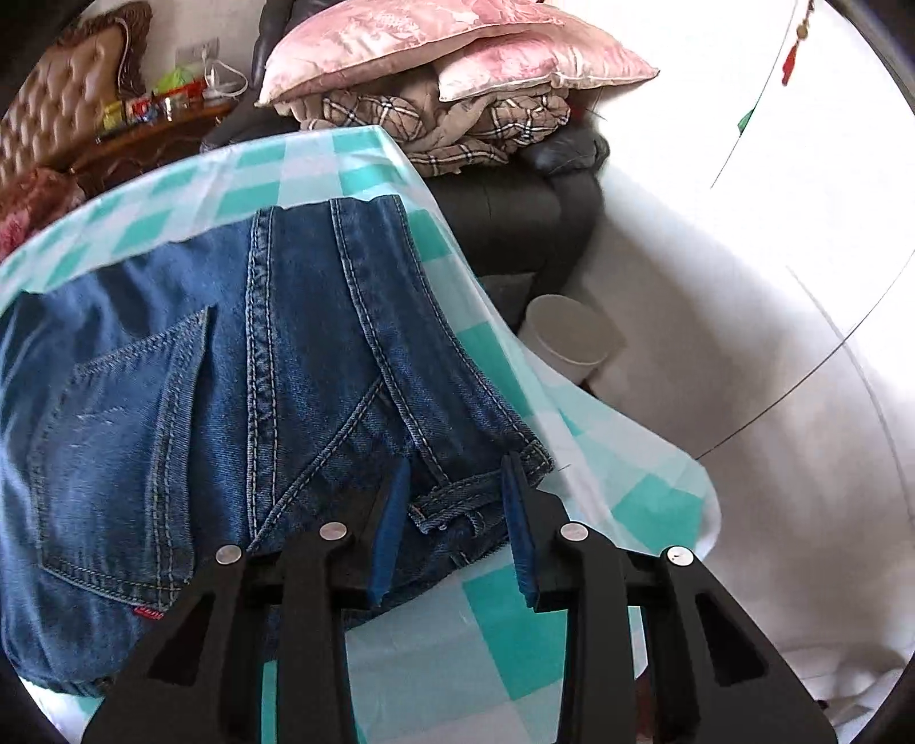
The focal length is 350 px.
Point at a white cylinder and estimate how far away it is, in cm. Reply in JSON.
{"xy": [564, 332], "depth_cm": 87.8}
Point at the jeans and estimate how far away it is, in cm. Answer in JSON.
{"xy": [195, 396], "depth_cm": 11.1}
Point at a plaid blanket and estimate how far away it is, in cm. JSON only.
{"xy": [443, 138], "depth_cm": 56.2}
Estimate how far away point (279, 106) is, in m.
0.409
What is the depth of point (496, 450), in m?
0.124
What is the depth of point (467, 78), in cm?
48.0
